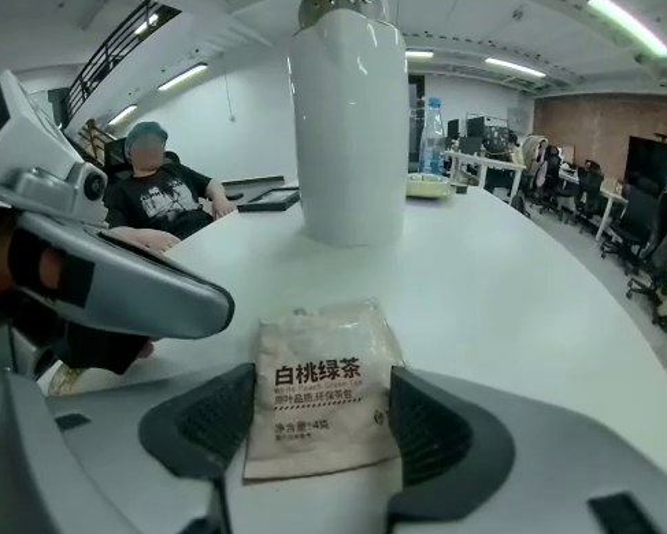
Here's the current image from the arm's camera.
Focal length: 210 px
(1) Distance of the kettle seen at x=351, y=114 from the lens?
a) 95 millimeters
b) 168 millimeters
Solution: b
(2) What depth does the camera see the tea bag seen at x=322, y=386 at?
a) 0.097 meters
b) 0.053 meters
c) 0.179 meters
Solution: a
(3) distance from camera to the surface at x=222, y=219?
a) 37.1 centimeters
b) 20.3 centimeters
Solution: a
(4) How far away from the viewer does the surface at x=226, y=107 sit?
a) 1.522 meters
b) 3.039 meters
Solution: b
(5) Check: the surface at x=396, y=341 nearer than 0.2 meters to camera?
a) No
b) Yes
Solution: b
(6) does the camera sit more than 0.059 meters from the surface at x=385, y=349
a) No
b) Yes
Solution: b
